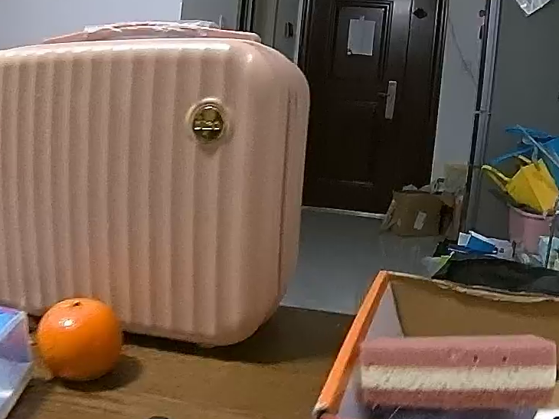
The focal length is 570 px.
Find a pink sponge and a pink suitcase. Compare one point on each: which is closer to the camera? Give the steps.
Pink sponge: pixel (410, 371), depth: about 28.3 cm
Pink suitcase: pixel (129, 164), depth: about 38.8 cm
Depths: 28.3 < 38.8
Closer to the camera: pink sponge
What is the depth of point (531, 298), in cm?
43.8
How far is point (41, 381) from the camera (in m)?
0.362
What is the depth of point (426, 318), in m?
0.455
